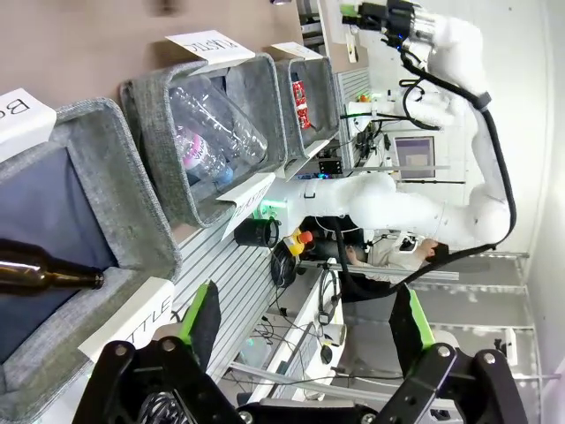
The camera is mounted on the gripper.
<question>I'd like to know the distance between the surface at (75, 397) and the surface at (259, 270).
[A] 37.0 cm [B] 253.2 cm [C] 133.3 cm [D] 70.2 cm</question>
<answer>[D] 70.2 cm</answer>
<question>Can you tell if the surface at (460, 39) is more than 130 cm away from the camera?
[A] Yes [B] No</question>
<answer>[B] No</answer>
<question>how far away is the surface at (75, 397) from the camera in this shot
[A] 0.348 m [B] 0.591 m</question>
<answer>[A] 0.348 m</answer>
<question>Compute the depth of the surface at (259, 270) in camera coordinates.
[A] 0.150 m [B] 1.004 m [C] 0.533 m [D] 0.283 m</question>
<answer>[B] 1.004 m</answer>
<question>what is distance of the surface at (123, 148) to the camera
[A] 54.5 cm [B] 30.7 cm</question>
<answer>[B] 30.7 cm</answer>
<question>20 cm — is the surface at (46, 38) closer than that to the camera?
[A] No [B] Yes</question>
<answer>[A] No</answer>
